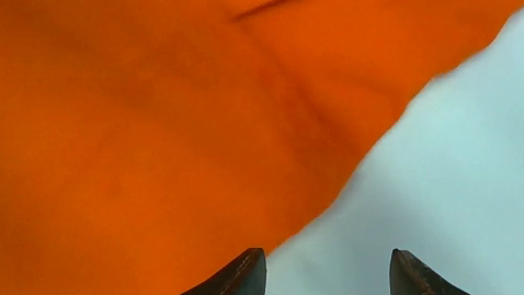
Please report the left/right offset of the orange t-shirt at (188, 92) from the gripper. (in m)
0.06 m to the left.

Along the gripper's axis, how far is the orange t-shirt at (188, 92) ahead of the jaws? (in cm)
Roughly 8 cm.

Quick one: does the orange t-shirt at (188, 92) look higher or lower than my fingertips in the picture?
Higher.

